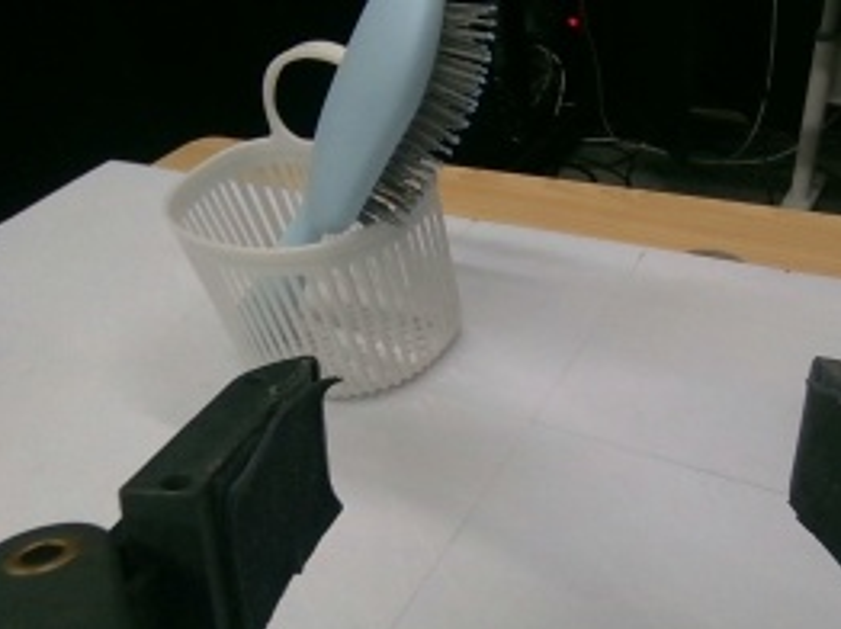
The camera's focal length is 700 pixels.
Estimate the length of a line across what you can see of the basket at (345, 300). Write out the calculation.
Real span ≈ 15.6 cm
Opposite edges: (173, 190), (455, 336)
Span in the image = √((455 - 173)² + (336 - 190)²) = 318 px
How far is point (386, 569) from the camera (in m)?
0.273
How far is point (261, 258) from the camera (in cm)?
28.3
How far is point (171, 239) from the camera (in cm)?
50.6
